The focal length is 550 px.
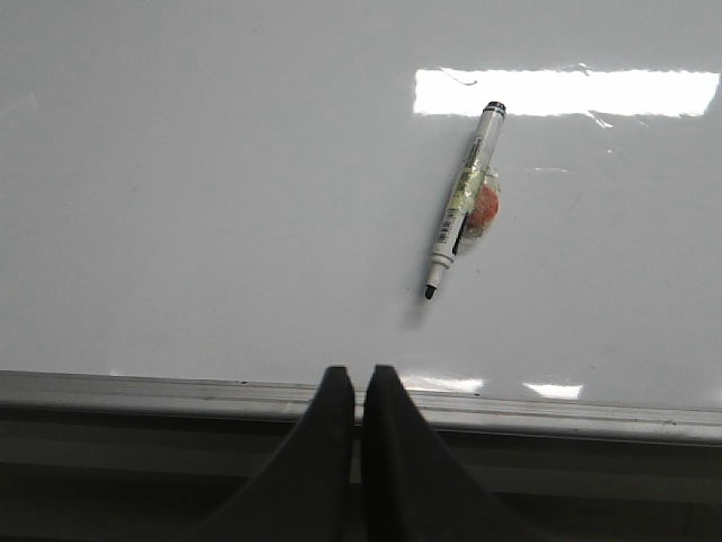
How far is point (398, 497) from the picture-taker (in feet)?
0.230

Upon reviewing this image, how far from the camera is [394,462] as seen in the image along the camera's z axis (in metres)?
0.078

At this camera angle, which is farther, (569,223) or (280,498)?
(569,223)

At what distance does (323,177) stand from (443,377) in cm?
14.8

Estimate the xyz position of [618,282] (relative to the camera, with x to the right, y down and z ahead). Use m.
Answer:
(0.159, 0.021, 0.347)

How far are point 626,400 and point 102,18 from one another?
0.431 metres

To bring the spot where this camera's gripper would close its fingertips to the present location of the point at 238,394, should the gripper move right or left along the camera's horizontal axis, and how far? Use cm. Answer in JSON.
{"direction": "left", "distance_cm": 7.0}

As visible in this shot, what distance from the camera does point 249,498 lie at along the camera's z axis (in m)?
0.069

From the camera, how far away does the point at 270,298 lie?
1.118 feet

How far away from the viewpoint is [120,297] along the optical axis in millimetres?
340

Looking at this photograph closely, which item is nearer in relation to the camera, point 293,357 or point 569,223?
point 293,357

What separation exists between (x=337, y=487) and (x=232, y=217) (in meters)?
0.300

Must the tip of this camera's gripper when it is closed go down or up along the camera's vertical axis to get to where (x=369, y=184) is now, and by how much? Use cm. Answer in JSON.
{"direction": "up", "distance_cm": 7.5}

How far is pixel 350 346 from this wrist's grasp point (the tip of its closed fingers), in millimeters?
218

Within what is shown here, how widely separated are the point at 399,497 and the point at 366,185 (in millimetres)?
304

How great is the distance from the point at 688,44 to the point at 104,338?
1.448 ft

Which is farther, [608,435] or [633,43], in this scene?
[633,43]

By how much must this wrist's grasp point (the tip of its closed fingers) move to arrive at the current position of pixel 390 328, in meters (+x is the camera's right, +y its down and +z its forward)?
(0.018, 0.015, 0.220)

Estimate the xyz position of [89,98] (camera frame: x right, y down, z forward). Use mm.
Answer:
(-186, -102, 383)

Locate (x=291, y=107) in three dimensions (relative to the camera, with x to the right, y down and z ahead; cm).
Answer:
(-4.8, -9.7, 38.3)

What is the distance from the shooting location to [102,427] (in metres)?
0.328

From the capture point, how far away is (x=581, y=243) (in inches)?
13.96

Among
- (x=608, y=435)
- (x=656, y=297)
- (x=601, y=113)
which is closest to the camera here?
(x=608, y=435)

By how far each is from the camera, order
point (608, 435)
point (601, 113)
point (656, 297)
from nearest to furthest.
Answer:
point (608, 435), point (656, 297), point (601, 113)

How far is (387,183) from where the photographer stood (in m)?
0.366

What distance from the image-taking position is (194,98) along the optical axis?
384mm

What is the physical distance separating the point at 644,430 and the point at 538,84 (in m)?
0.233
